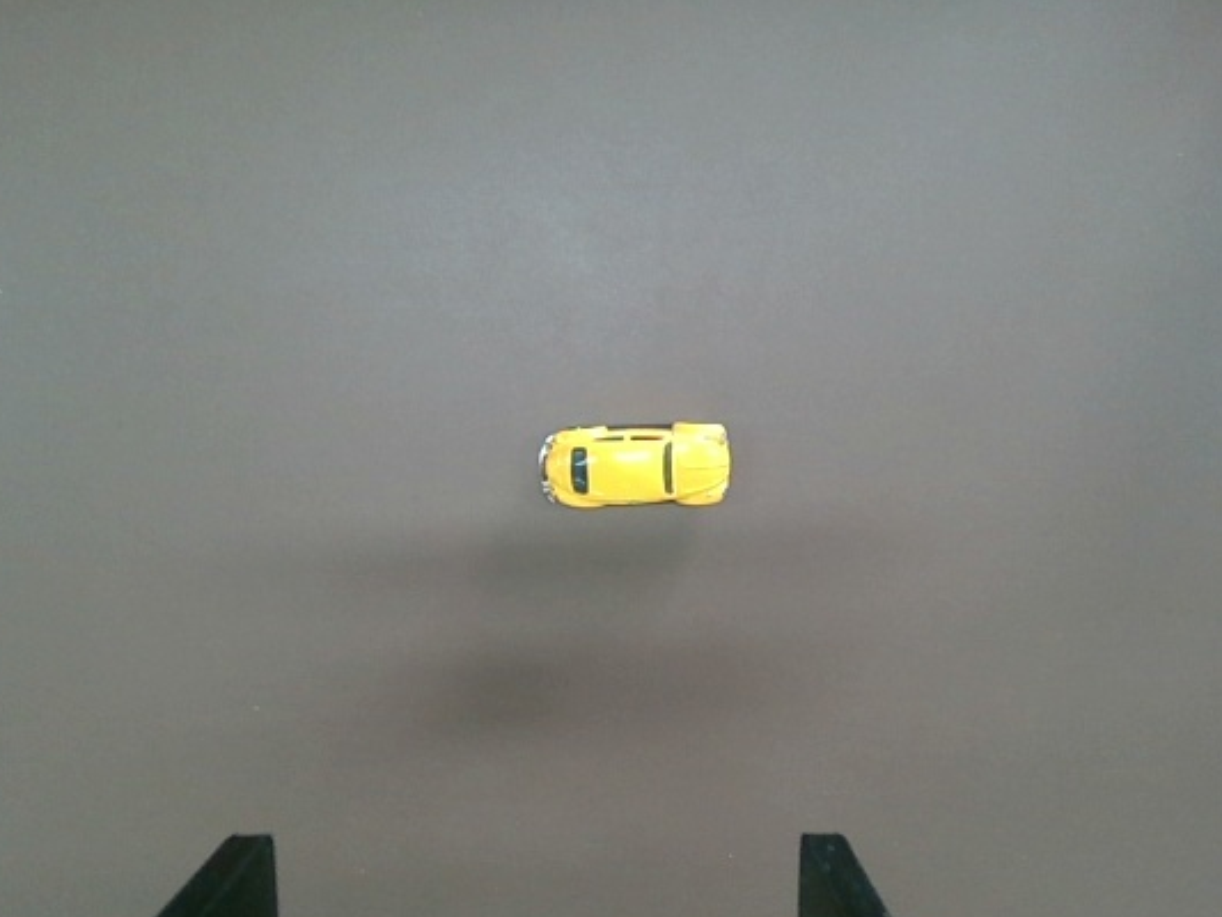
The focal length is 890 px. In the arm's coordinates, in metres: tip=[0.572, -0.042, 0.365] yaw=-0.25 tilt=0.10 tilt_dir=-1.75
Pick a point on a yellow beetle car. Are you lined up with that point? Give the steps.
Yellow beetle car: at (592, 466)
Where the gripper would land: (573, 505)
Error right in the picture: about 0.012 m
Error up in the picture: about 0.024 m
Picture right, in the arm's axes = (cos(yaw), sin(yaw)) = (cos(-0.25), sin(-0.25)) = (0.969, -0.247)
Picture up, in the arm's axes = (-sin(yaw), cos(yaw)) = (0.247, 0.969)
Move = error right * picture right + error up * picture up = 0.012 * (0.969, -0.247) + 0.024 * (0.247, 0.969) = (0.018, 0.020) m
New position = tip + move = (0.572, -0.042) + (0.018, 0.020) = (0.590, -0.022) m
Length of the move = sqrt(0.018^2 + 0.020^2) = 0.027 m
Lined up (within 0.02 m)? 0.027 >= 0.02, so no
